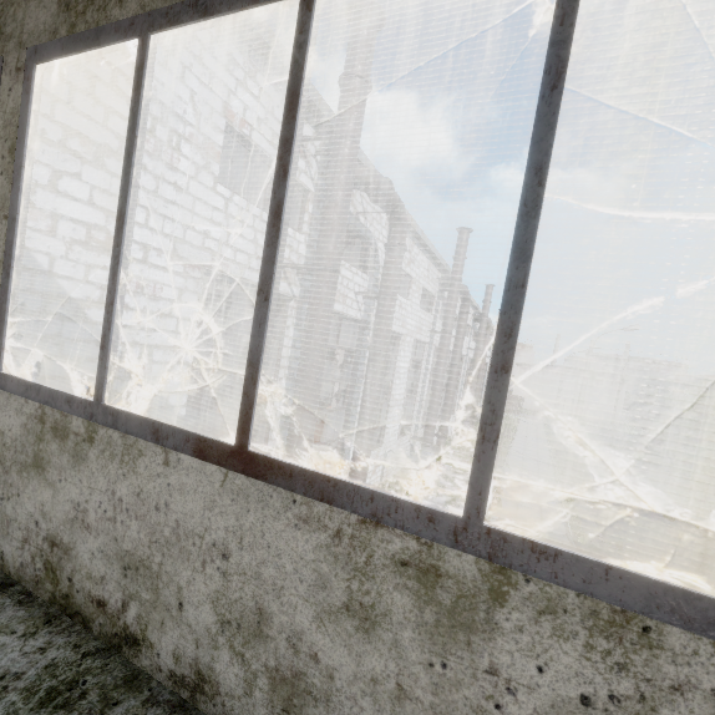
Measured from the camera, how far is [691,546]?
16.9 meters

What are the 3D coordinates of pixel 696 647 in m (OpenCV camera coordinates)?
(0.66, 0.57, 0.77)

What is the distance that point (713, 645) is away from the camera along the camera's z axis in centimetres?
76

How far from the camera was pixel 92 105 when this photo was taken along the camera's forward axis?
5024 mm

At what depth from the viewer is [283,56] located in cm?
768

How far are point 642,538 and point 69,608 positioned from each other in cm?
2119

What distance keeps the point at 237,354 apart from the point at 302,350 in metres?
26.8

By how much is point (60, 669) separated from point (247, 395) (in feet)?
3.84

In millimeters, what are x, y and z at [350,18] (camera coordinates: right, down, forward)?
(-158, -7323, 8882)

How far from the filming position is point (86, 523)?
59.8 inches

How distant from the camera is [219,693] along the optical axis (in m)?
1.23

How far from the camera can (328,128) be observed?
9.69 metres

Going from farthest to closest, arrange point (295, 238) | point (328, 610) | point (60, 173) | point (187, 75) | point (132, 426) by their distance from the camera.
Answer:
1. point (295, 238)
2. point (187, 75)
3. point (60, 173)
4. point (132, 426)
5. point (328, 610)

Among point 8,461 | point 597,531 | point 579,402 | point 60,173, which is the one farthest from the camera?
point 579,402

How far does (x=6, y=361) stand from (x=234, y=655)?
1.67 m

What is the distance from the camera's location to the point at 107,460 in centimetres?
148

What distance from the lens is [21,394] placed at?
1731 mm

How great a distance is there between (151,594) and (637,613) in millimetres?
1448

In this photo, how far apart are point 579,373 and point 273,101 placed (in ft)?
232

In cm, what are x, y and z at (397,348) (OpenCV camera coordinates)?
(180, -40, 1789)

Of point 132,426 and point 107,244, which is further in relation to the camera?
point 107,244

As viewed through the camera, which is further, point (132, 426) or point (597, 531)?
point (597, 531)

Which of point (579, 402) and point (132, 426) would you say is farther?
point (579, 402)
